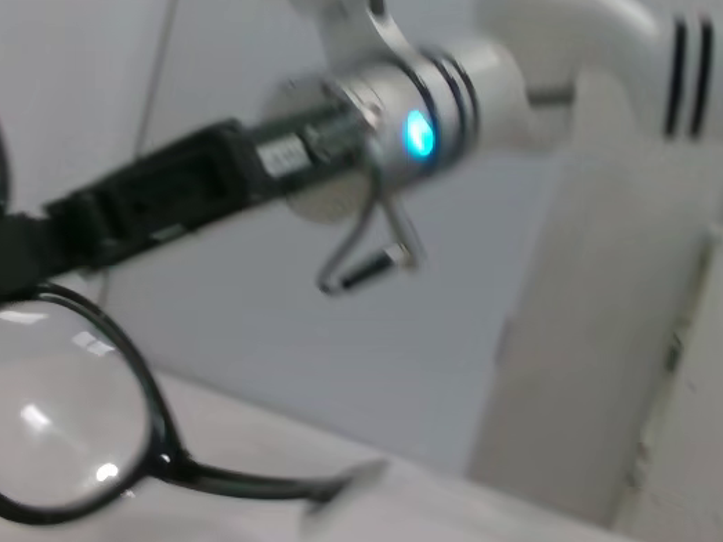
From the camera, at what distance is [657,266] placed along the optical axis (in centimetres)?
183.0

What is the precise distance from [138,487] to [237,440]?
15.9cm

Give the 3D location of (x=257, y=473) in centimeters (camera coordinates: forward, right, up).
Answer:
(61.8, -7.7, -15.0)

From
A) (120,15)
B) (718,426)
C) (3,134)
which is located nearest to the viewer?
(3,134)

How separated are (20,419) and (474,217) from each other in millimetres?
416

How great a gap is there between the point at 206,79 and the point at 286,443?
34.8 cm

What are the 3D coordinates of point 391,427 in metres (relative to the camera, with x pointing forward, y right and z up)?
(0.780, 0.028, -0.146)

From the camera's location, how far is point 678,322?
1822 millimetres

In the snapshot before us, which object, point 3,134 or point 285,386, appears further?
point 285,386

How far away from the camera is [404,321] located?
77.4 centimetres

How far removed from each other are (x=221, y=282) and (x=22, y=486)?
34.6cm

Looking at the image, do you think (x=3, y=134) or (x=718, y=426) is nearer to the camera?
(x=3, y=134)

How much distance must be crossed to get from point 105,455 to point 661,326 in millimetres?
1508

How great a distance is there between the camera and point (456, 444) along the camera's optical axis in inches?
30.55

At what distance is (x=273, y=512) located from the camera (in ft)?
1.819

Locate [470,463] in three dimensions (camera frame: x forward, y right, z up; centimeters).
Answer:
(77.4, 10.0, -17.7)

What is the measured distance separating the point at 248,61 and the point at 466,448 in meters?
0.412

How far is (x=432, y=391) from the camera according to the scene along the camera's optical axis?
77.6 cm

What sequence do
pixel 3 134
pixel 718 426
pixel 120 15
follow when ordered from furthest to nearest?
pixel 718 426
pixel 120 15
pixel 3 134

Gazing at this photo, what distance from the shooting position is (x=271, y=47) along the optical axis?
0.784 meters

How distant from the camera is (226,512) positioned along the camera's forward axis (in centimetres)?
53.0

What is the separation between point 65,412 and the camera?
0.614 metres
